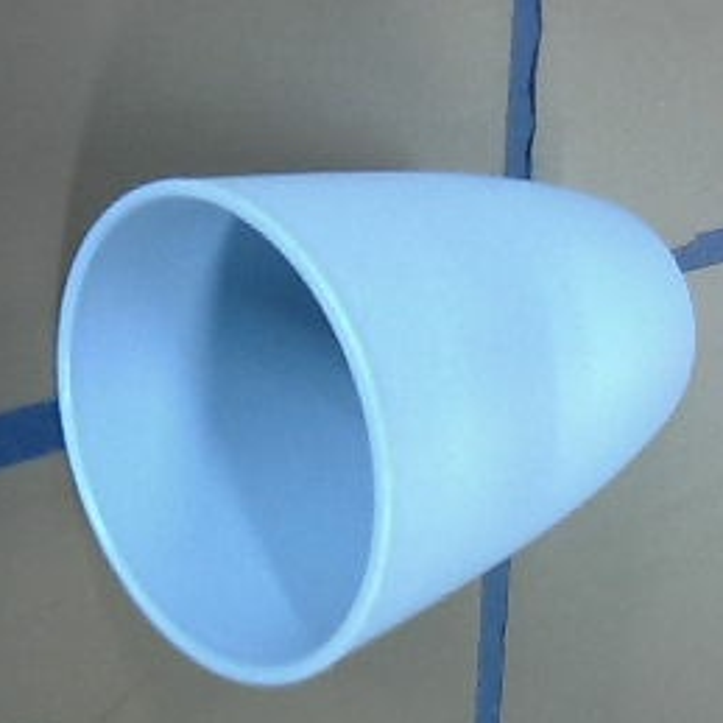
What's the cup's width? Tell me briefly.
73 mm or so.
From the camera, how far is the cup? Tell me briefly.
245 mm, roughly.
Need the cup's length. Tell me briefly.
Approximately 107 mm.
